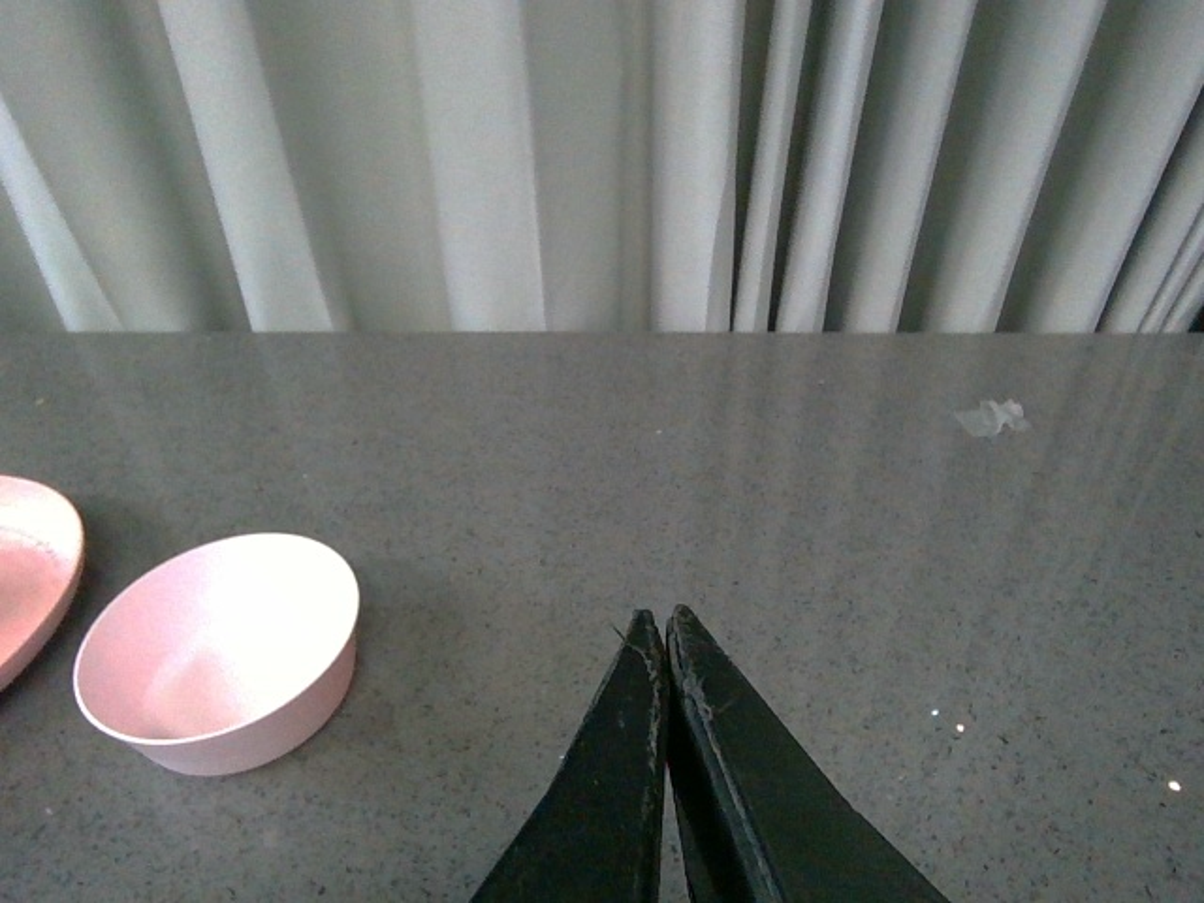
Could a parallel gripper set to 10 inches close around the bowl at (219, 663)?
Yes
What distance is the small white scrap at (988, 418) from the camera at in inches?
21.6 inches
